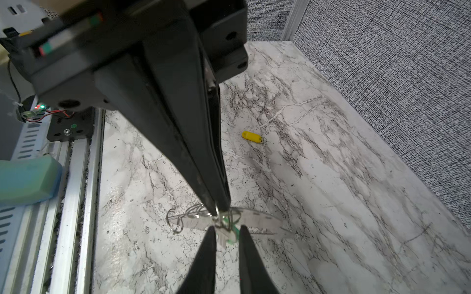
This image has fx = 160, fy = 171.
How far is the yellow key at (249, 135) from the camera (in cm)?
37.1
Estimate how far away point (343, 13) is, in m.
0.560
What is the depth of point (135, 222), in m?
0.267
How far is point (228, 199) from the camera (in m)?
0.088
